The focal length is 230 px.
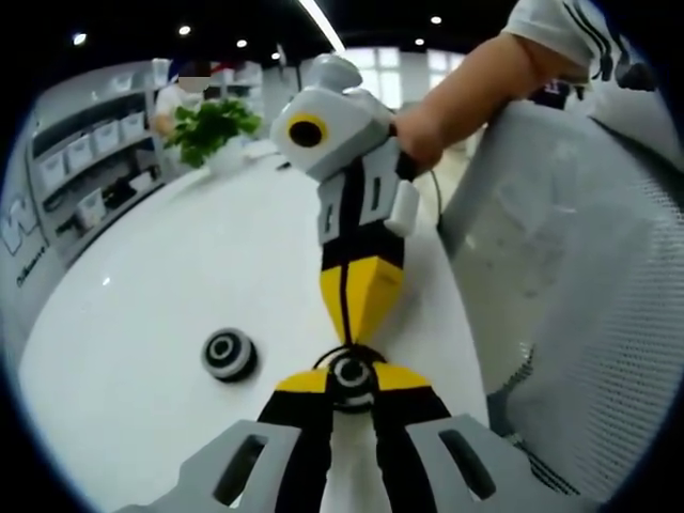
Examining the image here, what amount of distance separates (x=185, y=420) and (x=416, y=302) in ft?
0.682

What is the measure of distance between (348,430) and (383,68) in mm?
5083

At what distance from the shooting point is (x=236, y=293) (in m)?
0.206

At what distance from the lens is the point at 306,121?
0.412ft

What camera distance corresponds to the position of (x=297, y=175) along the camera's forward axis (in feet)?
1.690

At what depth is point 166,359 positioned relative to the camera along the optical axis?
0.142m

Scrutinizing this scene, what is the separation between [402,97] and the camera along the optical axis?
356.2 cm

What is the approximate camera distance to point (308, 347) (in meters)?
0.156

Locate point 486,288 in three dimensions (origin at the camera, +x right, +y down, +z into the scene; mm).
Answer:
(136, 24, 192)

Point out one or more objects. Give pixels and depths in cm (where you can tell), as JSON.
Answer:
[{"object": "small metal wheel", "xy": [352, 376], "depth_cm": 12.1}, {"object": "thin black rubber ring", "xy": [345, 351]}]

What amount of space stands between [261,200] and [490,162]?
1.264ft

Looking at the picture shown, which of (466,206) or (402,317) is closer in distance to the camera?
(402,317)

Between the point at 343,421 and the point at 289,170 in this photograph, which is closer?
the point at 343,421

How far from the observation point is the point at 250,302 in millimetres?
195

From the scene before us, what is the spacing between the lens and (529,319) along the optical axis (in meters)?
0.135

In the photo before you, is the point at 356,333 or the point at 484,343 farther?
the point at 484,343

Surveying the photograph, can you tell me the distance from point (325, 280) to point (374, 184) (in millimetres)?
70

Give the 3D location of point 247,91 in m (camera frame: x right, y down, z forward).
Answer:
(-1.786, -3.059, 2.890)
